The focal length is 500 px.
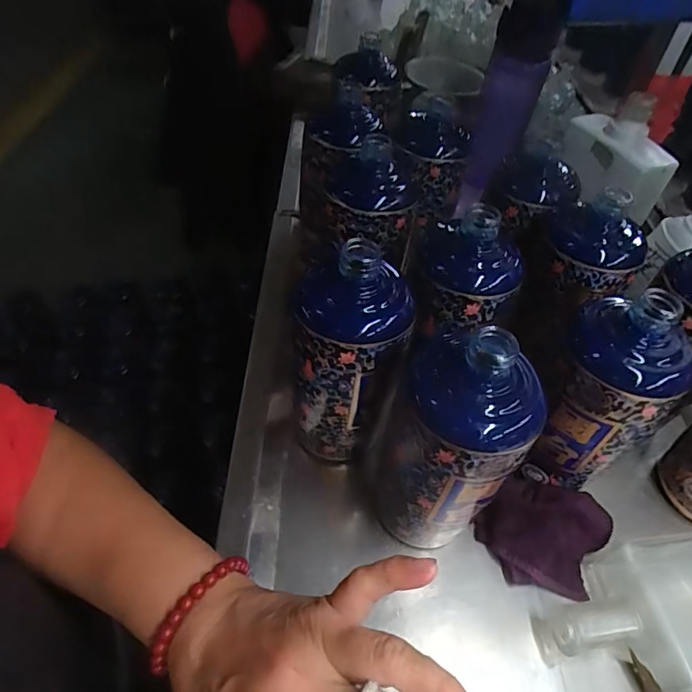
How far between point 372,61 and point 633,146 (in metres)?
0.313

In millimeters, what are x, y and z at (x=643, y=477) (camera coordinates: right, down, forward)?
(258, 114, 430)

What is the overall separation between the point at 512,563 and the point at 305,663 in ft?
0.676

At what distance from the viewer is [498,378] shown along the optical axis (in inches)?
10.20

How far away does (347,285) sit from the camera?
1.002 feet

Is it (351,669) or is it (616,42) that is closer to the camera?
(351,669)

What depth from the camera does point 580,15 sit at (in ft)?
1.378

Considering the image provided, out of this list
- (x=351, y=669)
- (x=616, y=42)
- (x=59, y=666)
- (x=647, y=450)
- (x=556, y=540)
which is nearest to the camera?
(x=351, y=669)

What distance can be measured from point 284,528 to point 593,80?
1.096 metres

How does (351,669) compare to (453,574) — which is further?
(453,574)

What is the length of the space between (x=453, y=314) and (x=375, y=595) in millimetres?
196

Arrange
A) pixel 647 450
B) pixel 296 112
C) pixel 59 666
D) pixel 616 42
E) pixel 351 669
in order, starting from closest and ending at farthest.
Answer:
pixel 351 669, pixel 59 666, pixel 647 450, pixel 296 112, pixel 616 42

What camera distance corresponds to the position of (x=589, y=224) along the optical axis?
0.394 meters

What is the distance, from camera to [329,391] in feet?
1.102

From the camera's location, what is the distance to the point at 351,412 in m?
0.349

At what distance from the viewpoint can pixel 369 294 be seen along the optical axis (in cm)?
30.3

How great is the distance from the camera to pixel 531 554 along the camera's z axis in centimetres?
35.8

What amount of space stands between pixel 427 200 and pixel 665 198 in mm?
466

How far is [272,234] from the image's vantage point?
0.642m

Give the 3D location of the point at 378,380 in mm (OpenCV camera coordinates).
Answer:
(22, 24, 341)

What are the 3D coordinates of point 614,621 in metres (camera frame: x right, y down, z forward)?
(0.172, 0.177, 0.319)

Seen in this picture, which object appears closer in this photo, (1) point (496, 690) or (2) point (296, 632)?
(2) point (296, 632)

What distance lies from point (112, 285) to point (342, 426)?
104.7 cm
